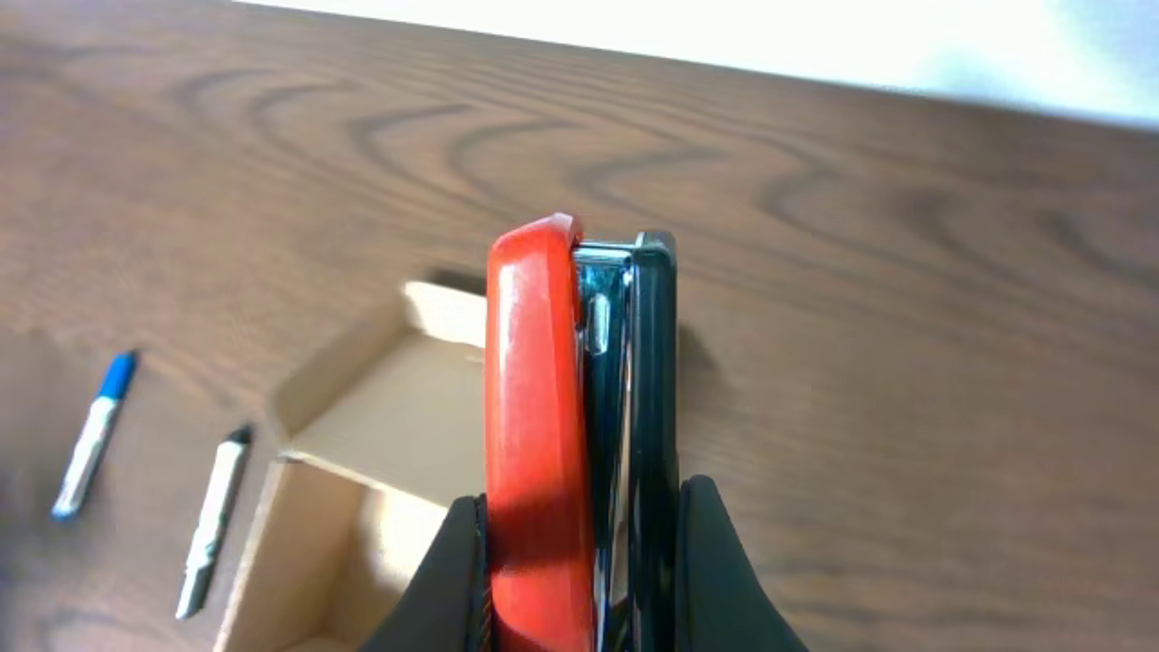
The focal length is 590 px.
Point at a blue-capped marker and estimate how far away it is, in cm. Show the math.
Position in the image: (102, 410)
Endpoints: (62, 518), (127, 351)
Size in the image = sqrt((127 - 62)^2 + (518 - 351)^2) = 179 px
True size: about 14.8 cm
Depth = focal length * true size / size in the image = 590 * 14.8 / 179 = 48.8 cm
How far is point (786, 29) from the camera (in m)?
0.378
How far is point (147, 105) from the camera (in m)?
0.559
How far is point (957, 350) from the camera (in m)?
0.359
